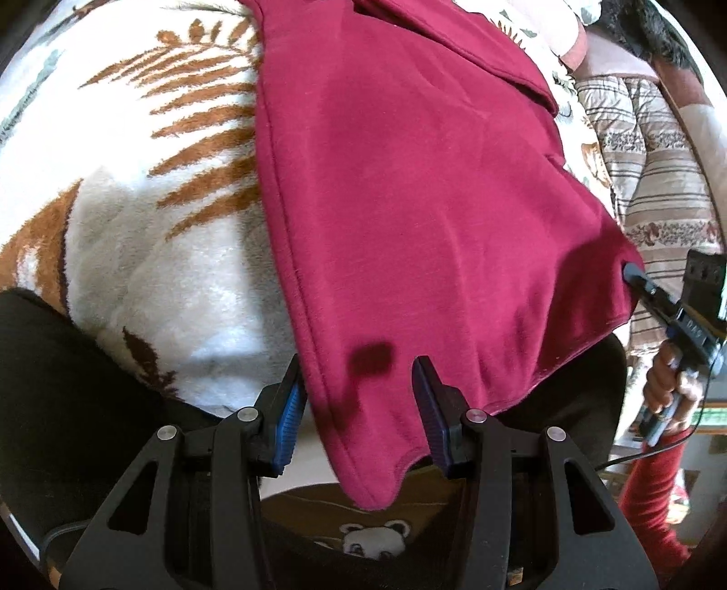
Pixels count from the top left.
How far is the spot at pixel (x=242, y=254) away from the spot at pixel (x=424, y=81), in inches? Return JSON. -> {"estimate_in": 6.2}
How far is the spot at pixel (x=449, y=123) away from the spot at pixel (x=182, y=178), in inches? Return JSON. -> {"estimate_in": 5.6}
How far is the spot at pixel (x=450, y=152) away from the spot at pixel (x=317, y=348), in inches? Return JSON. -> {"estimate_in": 5.0}
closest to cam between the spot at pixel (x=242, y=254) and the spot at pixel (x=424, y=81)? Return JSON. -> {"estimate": "spot at pixel (x=242, y=254)"}
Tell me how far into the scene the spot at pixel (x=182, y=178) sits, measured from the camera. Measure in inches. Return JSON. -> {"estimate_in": 3.7}
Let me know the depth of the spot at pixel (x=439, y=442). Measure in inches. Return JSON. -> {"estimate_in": 2.9}
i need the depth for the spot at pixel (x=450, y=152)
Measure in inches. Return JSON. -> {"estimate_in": 5.4}
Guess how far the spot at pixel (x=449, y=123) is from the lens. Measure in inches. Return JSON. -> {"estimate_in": 5.3}
